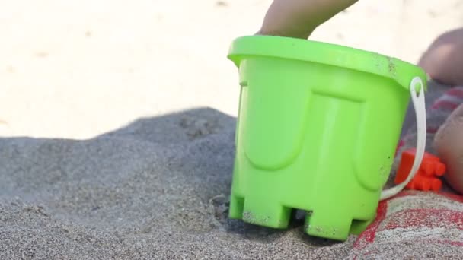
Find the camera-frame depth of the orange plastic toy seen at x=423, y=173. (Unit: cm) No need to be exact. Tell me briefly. About 100 cm.
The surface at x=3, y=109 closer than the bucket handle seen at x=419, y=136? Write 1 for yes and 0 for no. 0
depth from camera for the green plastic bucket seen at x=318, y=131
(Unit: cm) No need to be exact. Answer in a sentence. It's about 87 cm away.
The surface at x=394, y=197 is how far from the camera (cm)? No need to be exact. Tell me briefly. Roughly 98 cm.
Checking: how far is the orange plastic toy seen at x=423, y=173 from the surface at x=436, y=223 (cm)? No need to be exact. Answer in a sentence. That's roughly 13 cm.
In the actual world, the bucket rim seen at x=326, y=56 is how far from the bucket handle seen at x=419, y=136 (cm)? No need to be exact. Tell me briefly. About 13 cm apart.
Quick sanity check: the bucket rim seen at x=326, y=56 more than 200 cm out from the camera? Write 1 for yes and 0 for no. 0
